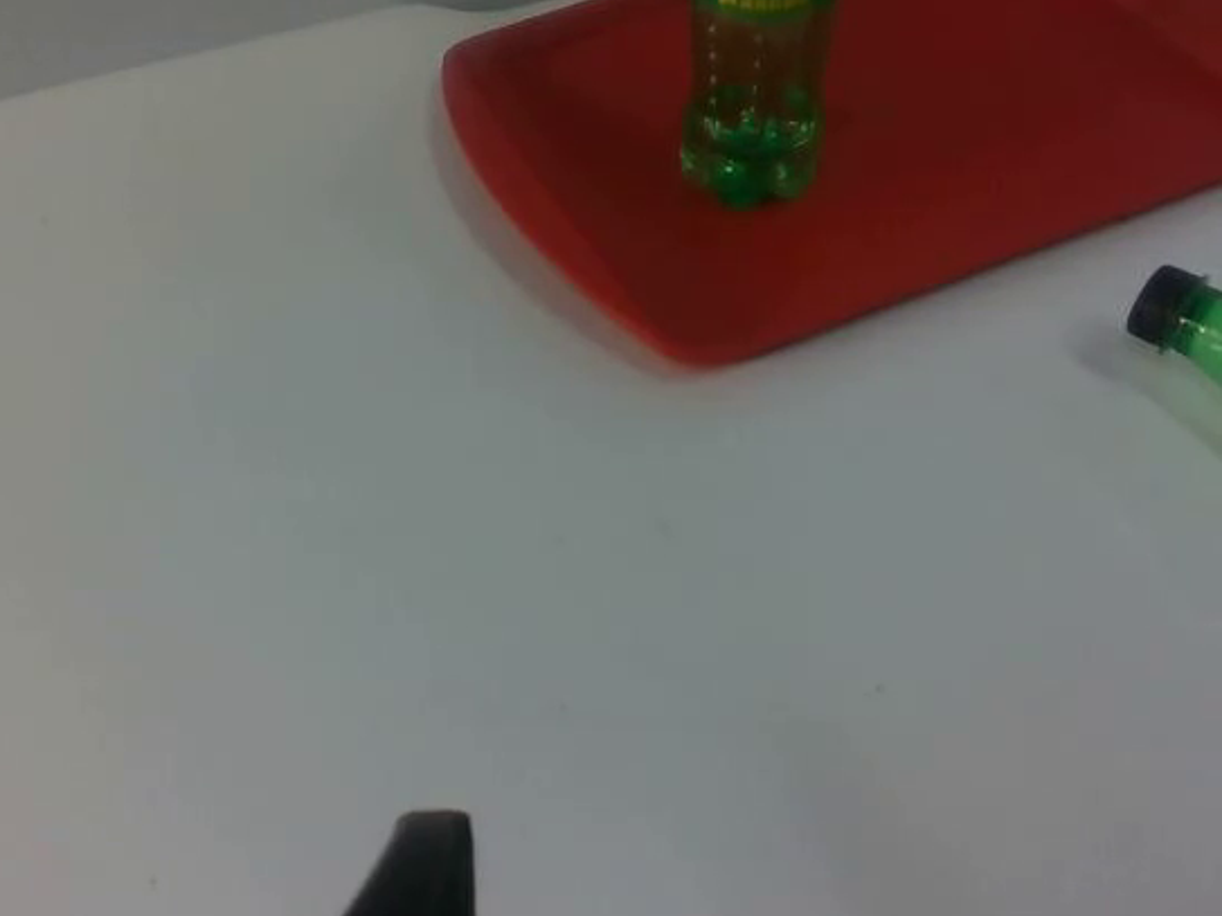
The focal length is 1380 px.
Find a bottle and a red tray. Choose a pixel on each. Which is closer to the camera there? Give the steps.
Bottle: pixel (759, 10), depth ≈ 53.7 cm
Red tray: pixel (1013, 111), depth ≈ 65.1 cm
Comparison: 53.7 < 65.1
Closer to the camera: bottle
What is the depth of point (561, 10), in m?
0.71
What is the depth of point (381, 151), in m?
0.67
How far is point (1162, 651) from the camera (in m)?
0.46
